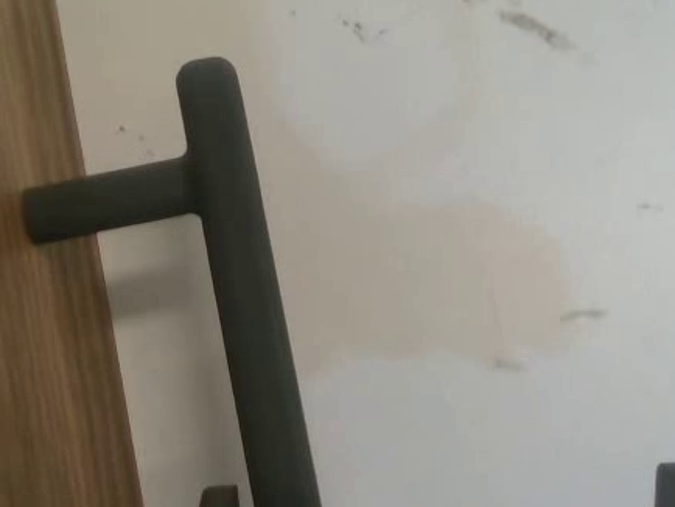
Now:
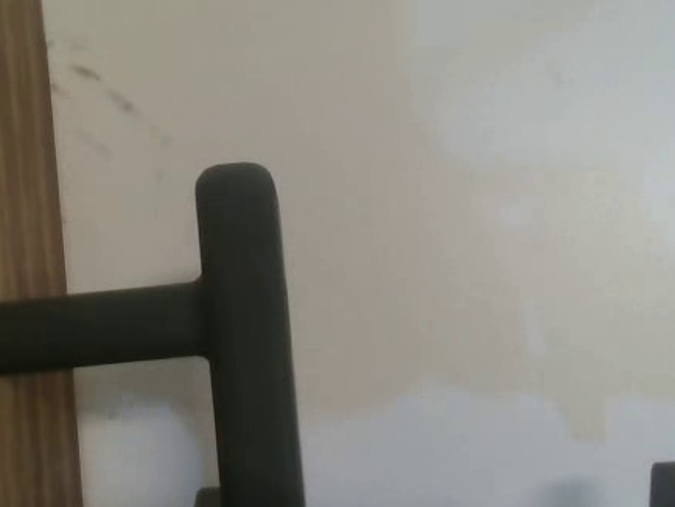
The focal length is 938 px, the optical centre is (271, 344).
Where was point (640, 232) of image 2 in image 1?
out of view
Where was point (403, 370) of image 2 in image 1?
out of view
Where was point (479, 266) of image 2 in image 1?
out of view
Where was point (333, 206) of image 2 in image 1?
out of view
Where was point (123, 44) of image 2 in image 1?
out of view
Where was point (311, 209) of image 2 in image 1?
out of view
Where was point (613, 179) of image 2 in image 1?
out of view
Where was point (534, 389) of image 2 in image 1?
out of view
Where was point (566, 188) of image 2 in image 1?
out of view
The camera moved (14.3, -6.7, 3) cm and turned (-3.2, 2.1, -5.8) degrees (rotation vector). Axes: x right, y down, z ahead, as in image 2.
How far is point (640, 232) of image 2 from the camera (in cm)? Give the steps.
Same point in image 1: out of view, so can't triangulate
Depth by eye ≈ 23.3 cm
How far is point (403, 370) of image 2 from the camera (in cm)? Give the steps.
Same point in image 1: out of view, so can't triangulate
Depth by eye ≈ 23.5 cm
